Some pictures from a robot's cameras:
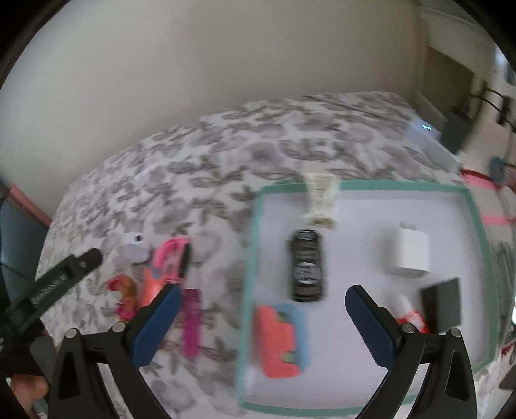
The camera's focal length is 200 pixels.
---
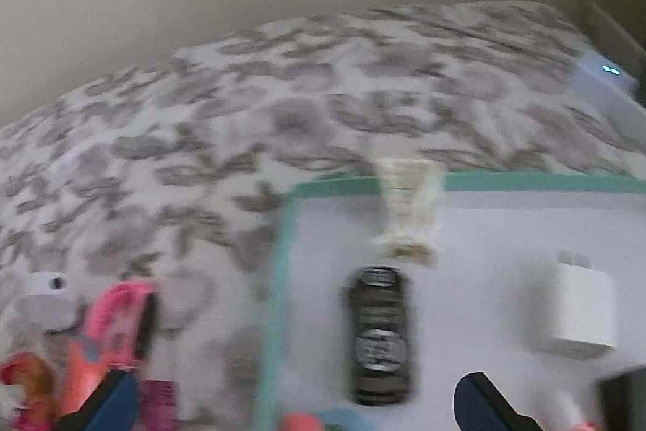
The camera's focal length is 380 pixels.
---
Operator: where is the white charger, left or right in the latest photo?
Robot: right
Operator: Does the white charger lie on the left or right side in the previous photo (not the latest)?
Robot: right
